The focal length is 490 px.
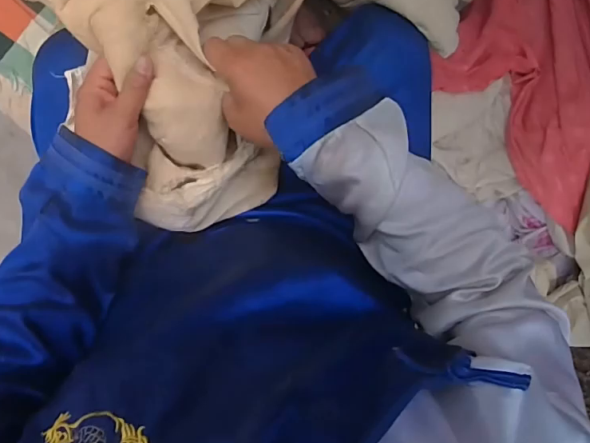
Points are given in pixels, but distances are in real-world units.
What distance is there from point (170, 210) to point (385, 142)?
22.5 centimetres

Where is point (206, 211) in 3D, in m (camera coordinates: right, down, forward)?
(-0.093, -0.011, 0.507)

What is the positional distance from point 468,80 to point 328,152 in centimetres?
73.6

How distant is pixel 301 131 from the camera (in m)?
0.401

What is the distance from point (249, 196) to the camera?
55.0 centimetres

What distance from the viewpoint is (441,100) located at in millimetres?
1030

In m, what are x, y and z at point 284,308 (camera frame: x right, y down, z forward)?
(-0.005, 0.067, 0.382)

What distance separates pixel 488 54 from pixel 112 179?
885 mm

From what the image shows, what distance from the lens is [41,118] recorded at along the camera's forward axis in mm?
542

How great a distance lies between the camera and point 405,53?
0.615m

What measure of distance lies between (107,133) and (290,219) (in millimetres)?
251

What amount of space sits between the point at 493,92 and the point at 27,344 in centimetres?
104.8

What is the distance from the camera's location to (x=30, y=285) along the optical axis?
1.294ft

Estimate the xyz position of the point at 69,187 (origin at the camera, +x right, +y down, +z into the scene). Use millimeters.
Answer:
(-203, -29, 409)

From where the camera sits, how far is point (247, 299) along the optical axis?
0.389 m

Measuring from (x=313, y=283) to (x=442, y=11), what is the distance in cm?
40.4

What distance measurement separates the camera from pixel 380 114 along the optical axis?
427mm

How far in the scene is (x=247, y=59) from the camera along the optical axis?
400 mm
